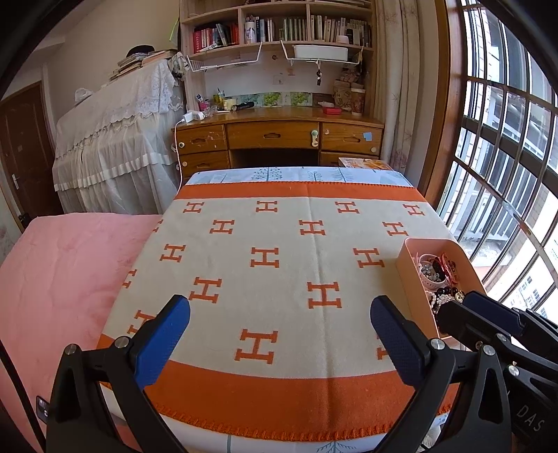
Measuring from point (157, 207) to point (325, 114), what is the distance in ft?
3.95

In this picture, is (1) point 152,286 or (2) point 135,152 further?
(2) point 135,152

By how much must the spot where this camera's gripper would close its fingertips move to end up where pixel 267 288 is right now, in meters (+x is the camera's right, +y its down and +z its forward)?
(-0.015, 0.040, 0.174)

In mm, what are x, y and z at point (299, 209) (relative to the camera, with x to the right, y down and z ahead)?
(45, -57, 448)

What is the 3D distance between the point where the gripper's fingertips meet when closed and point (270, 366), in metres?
0.15

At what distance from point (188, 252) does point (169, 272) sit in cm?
5.4

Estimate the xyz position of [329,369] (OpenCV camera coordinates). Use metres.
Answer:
(0.059, 0.155, 0.209)

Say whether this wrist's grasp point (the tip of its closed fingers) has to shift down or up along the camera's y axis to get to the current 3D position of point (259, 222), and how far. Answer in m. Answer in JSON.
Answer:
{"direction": "up", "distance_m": 0.062}

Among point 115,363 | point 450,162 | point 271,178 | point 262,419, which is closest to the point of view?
point 115,363

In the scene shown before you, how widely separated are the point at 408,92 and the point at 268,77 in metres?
0.97

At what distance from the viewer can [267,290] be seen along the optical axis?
0.30 m

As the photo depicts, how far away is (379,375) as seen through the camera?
0.19 meters

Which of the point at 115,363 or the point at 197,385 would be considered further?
the point at 197,385

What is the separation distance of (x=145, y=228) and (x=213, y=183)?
1.032ft

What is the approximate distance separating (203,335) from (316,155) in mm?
1077

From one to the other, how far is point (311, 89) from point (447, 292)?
152.6 centimetres

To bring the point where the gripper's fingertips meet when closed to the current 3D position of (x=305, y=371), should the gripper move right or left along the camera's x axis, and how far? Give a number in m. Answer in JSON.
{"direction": "right", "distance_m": 0.032}

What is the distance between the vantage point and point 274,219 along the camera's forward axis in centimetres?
42.6

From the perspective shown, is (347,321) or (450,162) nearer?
(347,321)

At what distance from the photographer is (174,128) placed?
1.01 meters

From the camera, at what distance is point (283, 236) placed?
38.8 cm

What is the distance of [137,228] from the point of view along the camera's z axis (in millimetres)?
644

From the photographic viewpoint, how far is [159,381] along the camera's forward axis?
0.19 meters

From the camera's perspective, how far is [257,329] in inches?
10.06

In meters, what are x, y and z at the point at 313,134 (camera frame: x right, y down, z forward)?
(0.182, -0.525, 1.007)

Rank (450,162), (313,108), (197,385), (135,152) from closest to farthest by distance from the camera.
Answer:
(197,385), (450,162), (135,152), (313,108)

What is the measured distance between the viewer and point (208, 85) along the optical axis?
126.8 cm
